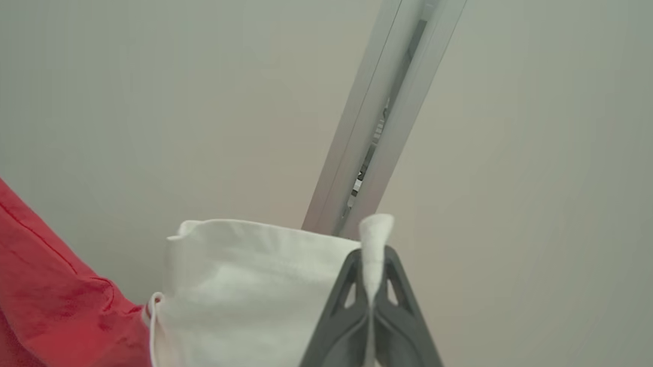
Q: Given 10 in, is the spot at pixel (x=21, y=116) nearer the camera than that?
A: No
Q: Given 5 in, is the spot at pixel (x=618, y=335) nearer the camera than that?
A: No
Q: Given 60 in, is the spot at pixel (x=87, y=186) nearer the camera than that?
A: Yes
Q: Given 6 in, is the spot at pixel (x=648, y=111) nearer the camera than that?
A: No
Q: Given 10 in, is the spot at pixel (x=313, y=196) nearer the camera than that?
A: No
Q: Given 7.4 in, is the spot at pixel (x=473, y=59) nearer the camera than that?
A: No
